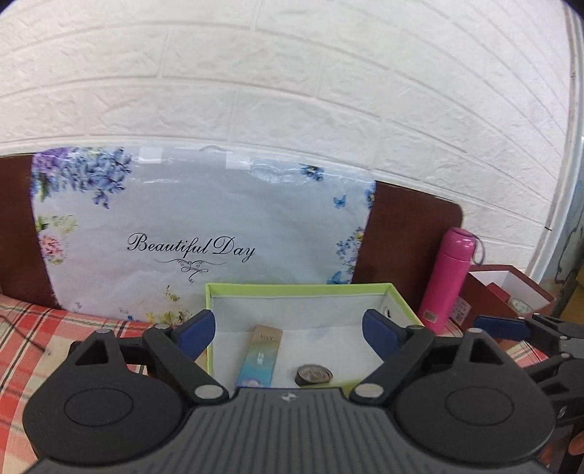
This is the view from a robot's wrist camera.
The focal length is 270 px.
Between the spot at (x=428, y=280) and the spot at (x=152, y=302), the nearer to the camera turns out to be the spot at (x=152, y=302).
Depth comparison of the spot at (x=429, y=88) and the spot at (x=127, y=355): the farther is the spot at (x=429, y=88).
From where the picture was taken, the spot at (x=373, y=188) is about 353 millimetres away.
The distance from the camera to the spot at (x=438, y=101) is 331 millimetres.
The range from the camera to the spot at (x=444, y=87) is 322 millimetres.
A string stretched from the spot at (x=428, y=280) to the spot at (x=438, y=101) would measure 318 millimetres.
